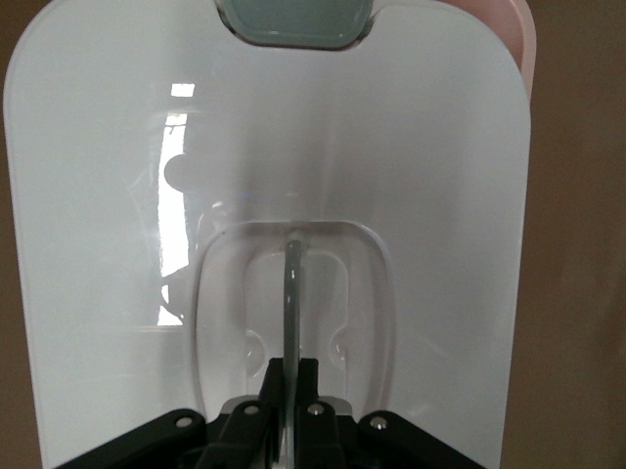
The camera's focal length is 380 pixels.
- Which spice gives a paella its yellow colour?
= Saffron.
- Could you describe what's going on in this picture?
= A black gripper reaches in from the bottom over a glossy white plastic surface with rounded corners. A grey-green piece sits in a notch at the top, and a bit of pink shows behind the top right corner. The background is plain brown.
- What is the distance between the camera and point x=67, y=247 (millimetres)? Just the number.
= 163
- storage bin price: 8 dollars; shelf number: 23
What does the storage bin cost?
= The storage bin costs 8 dollars.
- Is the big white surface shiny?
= Yes, bright light is reflecting off it.
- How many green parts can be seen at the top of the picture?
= Just one.
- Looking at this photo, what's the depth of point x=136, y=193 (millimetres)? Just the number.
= 168
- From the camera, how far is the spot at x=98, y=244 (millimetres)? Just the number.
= 167
